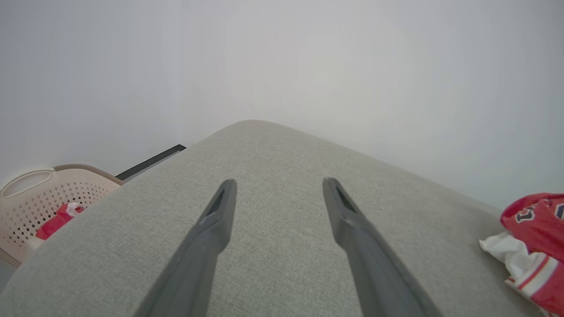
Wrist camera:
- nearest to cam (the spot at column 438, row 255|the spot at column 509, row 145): the spot at column 438, row 255
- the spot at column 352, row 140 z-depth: 65cm
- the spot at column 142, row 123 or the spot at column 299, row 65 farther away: the spot at column 142, row 123
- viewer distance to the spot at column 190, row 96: 83cm
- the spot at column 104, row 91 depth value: 59cm
